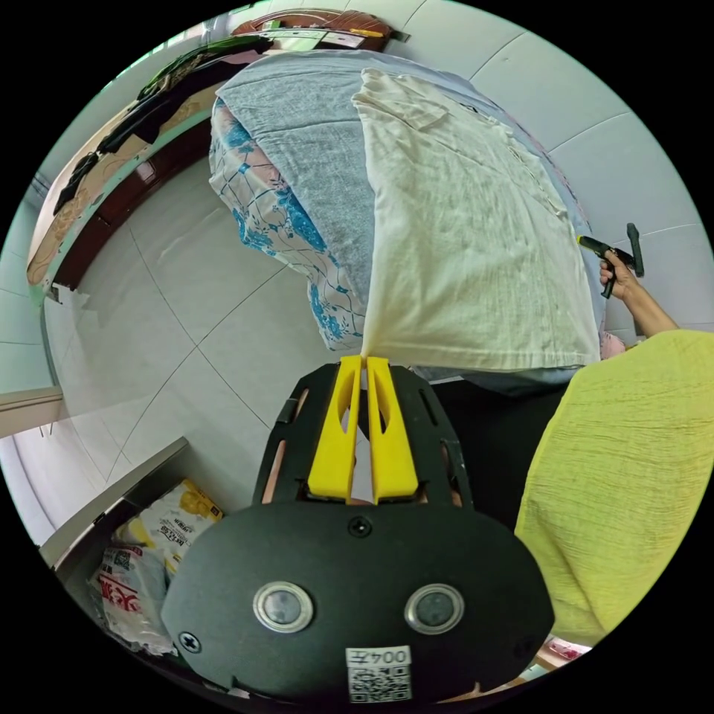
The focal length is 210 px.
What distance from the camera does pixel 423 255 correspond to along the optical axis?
0.232 meters

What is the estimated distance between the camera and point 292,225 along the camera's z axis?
0.773ft

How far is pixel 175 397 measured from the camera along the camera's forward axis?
1.055m

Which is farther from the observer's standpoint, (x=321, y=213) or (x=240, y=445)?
(x=240, y=445)

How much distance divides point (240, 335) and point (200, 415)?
59.2cm

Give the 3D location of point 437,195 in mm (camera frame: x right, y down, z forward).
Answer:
(126, -267, 257)

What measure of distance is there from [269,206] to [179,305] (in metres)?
1.340

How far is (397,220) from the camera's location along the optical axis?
21.7 centimetres

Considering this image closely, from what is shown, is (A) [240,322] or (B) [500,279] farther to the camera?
(A) [240,322]

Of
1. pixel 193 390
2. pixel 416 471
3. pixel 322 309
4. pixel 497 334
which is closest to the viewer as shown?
pixel 416 471

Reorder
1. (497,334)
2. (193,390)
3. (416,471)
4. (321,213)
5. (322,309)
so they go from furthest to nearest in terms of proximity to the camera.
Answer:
1. (193,390)
2. (322,309)
3. (497,334)
4. (321,213)
5. (416,471)

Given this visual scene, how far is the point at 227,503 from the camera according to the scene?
115.4 centimetres

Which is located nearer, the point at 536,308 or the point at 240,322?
the point at 536,308

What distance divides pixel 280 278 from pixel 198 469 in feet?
4.655

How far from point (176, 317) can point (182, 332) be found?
4.73 inches

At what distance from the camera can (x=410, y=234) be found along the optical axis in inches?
8.62

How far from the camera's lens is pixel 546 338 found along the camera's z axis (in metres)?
0.316

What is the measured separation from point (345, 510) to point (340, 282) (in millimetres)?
278

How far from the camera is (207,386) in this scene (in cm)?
111.0

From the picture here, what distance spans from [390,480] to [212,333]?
4.601 feet

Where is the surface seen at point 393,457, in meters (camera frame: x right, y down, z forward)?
(0.012, 0.034, 0.070)

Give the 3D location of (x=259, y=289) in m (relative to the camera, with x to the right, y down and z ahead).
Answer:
(-0.605, -0.446, 1.148)

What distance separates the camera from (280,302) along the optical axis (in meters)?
1.174
